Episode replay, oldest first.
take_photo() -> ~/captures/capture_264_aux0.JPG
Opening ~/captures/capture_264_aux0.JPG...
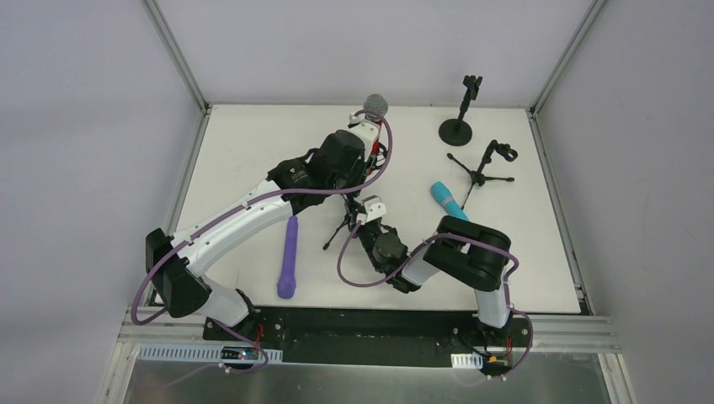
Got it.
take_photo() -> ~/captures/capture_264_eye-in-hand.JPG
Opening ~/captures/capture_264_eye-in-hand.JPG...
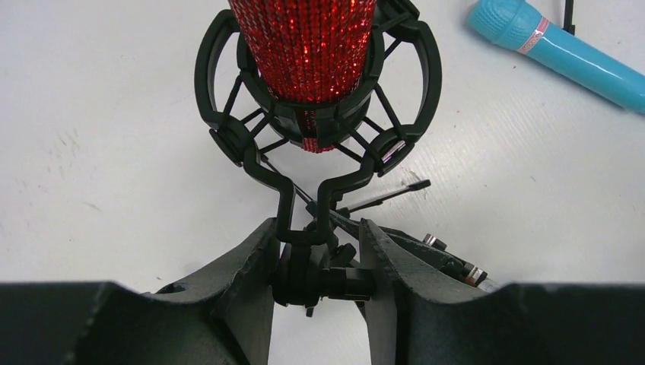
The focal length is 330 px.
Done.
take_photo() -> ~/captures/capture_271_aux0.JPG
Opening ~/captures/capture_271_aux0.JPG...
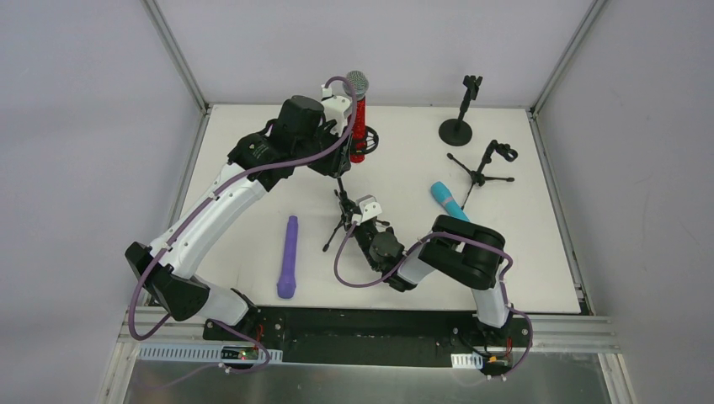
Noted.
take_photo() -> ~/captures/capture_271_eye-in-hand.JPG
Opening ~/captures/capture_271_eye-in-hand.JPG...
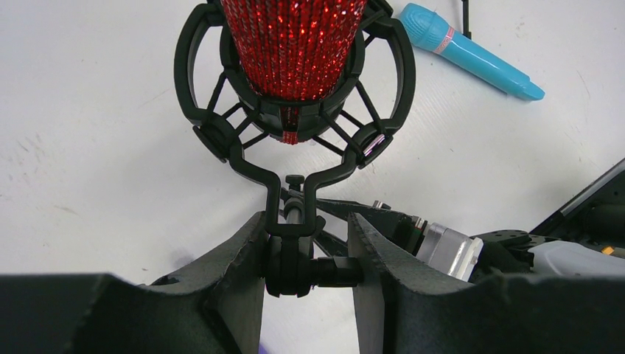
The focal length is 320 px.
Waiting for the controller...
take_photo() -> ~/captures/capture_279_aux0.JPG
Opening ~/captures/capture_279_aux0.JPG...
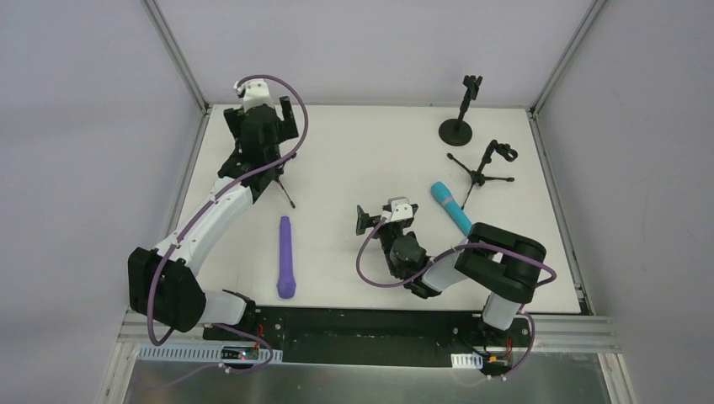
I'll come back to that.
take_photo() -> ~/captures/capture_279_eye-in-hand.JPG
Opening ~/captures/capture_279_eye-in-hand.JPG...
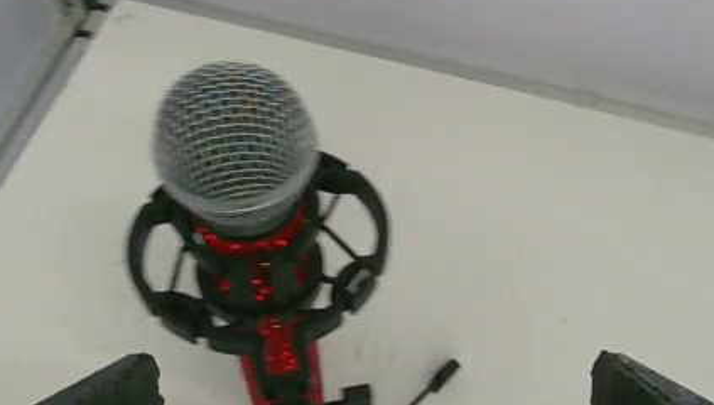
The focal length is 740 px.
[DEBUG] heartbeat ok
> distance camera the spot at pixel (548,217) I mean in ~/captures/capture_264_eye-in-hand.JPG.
~35.6 cm
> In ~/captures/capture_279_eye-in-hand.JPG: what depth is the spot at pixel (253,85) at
~24.4 cm
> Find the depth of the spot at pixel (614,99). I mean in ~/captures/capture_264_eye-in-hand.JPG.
~34.2 cm
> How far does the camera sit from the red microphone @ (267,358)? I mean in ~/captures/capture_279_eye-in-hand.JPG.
~29.2 cm
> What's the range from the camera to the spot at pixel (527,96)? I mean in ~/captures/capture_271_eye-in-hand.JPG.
~45.1 cm
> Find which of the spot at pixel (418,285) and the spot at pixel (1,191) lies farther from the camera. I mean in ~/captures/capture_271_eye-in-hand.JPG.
the spot at pixel (1,191)
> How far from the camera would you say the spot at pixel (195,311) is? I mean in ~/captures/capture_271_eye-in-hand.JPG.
~5.0 cm
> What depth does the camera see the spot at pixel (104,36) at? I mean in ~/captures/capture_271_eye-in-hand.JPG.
~39.4 cm
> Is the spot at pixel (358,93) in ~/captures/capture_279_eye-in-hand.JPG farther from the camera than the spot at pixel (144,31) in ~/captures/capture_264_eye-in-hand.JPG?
yes
